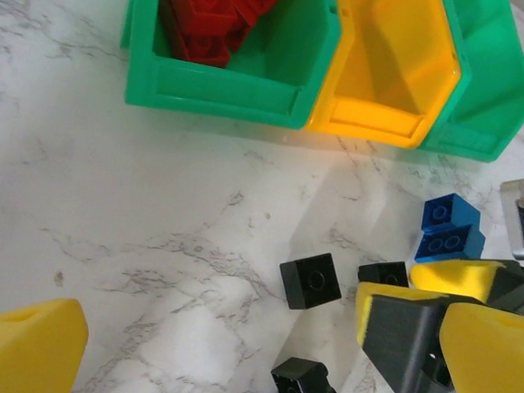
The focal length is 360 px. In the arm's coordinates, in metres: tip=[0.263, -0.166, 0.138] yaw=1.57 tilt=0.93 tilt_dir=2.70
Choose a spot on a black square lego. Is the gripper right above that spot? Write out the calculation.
Black square lego: pixel (310, 279)
Where the gripper would land: (152, 316)
Offset right in the picture ≈ 0.095 m
Offset up in the picture ≈ 0.025 m
Picture right, in the arm's axes = (cos(yaw), sin(yaw)) = (cos(1.57), sin(1.57)) = (0.001, 1.000)
Picture up, in the arm's axes = (-sin(yaw), cos(yaw)) = (-1.000, 0.001)
Move = offset right × picture right + offset up × picture up = 0.095 × (0.001, 1.000) + 0.025 × (-1.000, 0.001) = (-0.025, 0.095) m
New position = tip + move = (0.263, -0.166) + (-0.025, 0.095) = (0.238, -0.071) m
Distance to move = √((-0.025)² + 0.095²) = 0.098 m
Lined up (within 0.02 m)? 0.098 ≥ 0.02, so no
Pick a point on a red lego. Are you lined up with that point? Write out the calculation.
Red lego: pixel (203, 13)
Where the gripper would land: (152, 316)
Offset right in the picture ≈ 0.002 m
Offset up in the picture ≈ 0.175 m
Picture right, in the arm's axes = (cos(yaw), sin(yaw)) = (cos(1.57), sin(1.57)) = (0.001, 1.000)
Picture up, in the arm's axes = (-sin(yaw), cos(yaw)) = (-1.000, 0.001)
Move = offset right × picture right + offset up × picture up = 0.002 × (0.001, 1.000) + 0.175 × (-1.000, 0.001) = (-0.175, 0.002) m
New position = tip + move = (0.263, -0.166) + (-0.175, 0.002) = (0.088, -0.164) m
Distance to move = √((-0.175)² + 0.002²) = 0.175 m
Lined up (within 0.02 m)? 0.175 ≥ 0.02, so no
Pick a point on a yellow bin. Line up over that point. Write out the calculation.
Yellow bin: pixel (391, 81)
Where the gripper would land: (152, 316)
Offset right in the picture ≈ 0.193 m
Offset up in the picture ≈ 0.212 m
Picture right, in the arm's axes = (cos(yaw), sin(yaw)) = (cos(1.57), sin(1.57)) = (0.001, 1.000)
Picture up, in the arm's axes = (-sin(yaw), cos(yaw)) = (-1.000, 0.001)
Move = offset right × picture right + offset up × picture up = 0.193 × (0.001, 1.000) + 0.212 × (-1.000, 0.001) = (-0.212, 0.193) m
New position = tip + move = (0.263, -0.166) + (-0.212, 0.193) = (0.051, 0.027) m
Distance to move = √((-0.212)² + 0.193²) = 0.287 m
Lined up before the move (within 0.02 m)? 0.287 ≥ 0.02, so no
